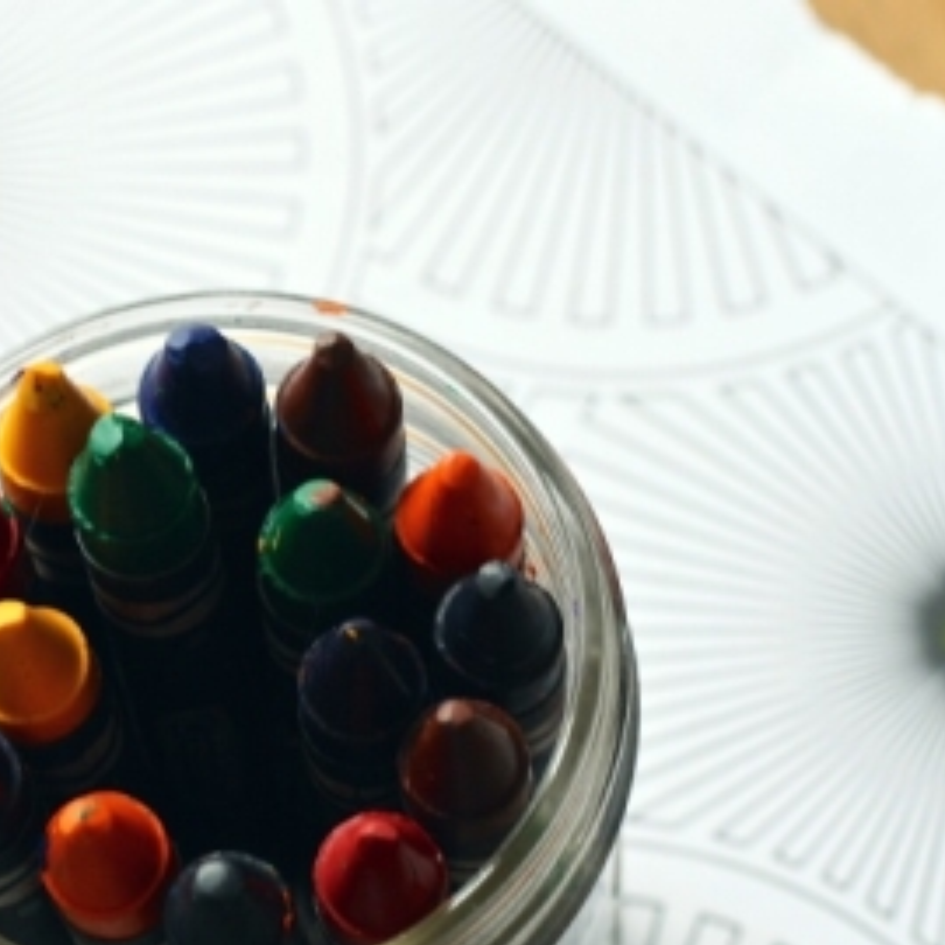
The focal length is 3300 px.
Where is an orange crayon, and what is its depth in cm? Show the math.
Pixel: (47, 474)
Opposite edges: (40, 362), (61, 607)
Span in the image = √((61 - 40)² + (607 - 362)²) = 246 px
Physical span ≈ 1.9 cm
Distance = focal length · physical span / span in the image = 3300 · 1.9 / 246 = 25.5 cm
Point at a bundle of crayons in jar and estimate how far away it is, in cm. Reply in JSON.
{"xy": [218, 670], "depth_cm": 26.2}
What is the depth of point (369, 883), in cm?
23.7
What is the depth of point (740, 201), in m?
0.329
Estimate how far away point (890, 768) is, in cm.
30.1
